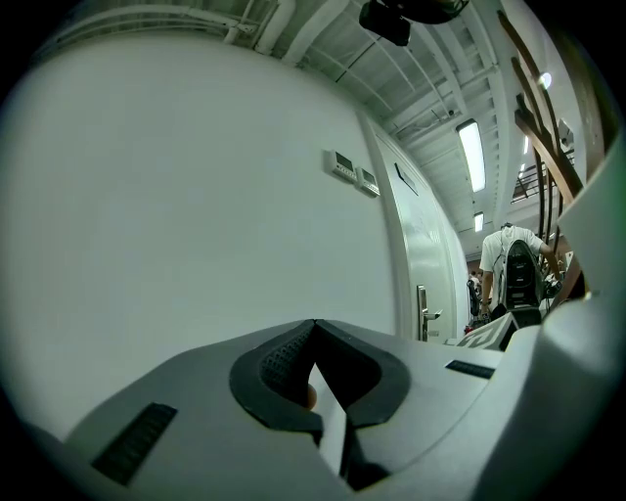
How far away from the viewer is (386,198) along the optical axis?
50.6 cm

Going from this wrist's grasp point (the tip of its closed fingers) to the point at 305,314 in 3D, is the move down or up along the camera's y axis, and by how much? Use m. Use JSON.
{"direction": "down", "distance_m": 0.056}

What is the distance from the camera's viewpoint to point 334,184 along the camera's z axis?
0.358 m

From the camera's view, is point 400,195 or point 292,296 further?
point 400,195

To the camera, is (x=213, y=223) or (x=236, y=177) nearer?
(x=213, y=223)

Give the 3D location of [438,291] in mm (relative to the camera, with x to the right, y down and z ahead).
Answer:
(776, 257, 725)

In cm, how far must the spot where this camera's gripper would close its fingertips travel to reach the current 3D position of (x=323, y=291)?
15.6

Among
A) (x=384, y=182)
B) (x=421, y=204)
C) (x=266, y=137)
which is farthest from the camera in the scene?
(x=421, y=204)

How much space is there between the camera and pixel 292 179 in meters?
0.287

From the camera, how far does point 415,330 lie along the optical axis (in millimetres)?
460

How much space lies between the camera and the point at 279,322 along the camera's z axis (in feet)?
0.679

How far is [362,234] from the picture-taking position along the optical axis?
1.219 feet

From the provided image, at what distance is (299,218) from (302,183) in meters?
0.087

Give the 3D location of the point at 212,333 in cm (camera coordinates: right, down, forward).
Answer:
(-12.9, 10.9, 15.5)

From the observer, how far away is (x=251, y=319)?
18.7 cm

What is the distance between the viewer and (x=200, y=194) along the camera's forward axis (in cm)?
18.3

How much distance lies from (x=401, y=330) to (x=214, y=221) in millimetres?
546

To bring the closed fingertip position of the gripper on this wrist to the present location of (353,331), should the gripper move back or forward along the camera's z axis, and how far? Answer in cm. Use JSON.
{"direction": "back", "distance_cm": 2.8}

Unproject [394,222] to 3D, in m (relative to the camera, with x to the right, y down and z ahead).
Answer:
(0.290, -0.095, 0.476)

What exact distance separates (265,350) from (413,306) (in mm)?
504

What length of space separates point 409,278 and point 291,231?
401 millimetres

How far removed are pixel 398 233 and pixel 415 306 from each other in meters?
0.302

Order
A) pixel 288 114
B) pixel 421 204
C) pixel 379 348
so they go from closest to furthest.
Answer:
1. pixel 379 348
2. pixel 288 114
3. pixel 421 204

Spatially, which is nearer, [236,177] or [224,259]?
[224,259]

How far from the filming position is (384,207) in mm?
488

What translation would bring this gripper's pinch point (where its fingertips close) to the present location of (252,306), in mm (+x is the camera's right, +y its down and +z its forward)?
(-92, 28, 83)

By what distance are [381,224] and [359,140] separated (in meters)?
0.413
